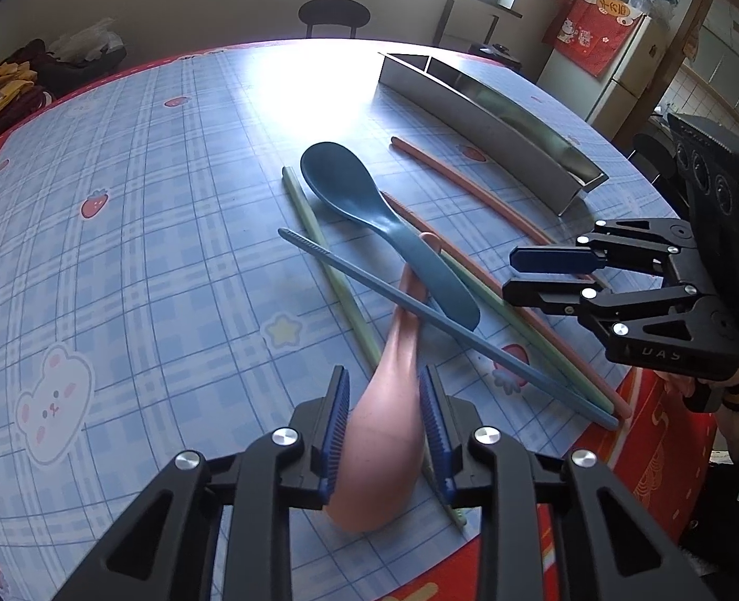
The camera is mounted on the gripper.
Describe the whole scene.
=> Spoons and chopsticks in blue, pink and green lie in a loose pile on a table, with a long metal tray behind them. One black gripper reaches in from the bottom of the photo and another from the right. A fridge and a dark chair can be seen in the background.
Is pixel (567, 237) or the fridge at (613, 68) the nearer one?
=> pixel (567, 237)
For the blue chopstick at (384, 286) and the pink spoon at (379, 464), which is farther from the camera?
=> blue chopstick
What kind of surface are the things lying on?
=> A table with a blue checked cloth
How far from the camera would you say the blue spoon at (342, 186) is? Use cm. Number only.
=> 18.7
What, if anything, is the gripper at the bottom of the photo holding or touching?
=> Its jaws are on either side of the pink spoon, though it isn't clear whether they are touching it.
